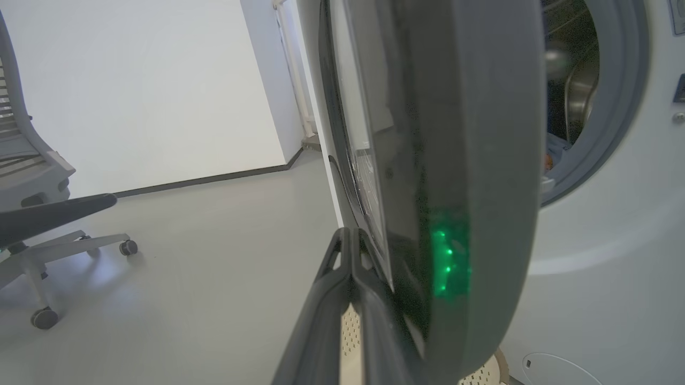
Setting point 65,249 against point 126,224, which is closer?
point 65,249

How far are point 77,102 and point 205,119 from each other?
30.15 inches

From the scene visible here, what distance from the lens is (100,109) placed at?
1.58 meters

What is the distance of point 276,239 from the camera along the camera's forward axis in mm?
915

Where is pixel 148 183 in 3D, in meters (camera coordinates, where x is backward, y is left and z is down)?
(-1.912, 1.420, -0.054)

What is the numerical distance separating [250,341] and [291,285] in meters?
0.16

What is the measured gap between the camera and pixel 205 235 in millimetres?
1075

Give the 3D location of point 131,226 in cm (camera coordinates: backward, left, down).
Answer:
(-134.4, 109.3, 19.1)

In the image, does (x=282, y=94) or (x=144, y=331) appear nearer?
(x=144, y=331)

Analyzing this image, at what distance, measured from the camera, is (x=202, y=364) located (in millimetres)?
537

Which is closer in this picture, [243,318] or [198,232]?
[243,318]

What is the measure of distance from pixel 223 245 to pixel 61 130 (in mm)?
1627

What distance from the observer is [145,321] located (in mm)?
697

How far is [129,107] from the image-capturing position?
160.3 cm

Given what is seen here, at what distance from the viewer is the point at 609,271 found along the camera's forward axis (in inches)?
9.31

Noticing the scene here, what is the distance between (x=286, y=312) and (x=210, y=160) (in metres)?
1.44

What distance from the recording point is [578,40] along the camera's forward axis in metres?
0.43
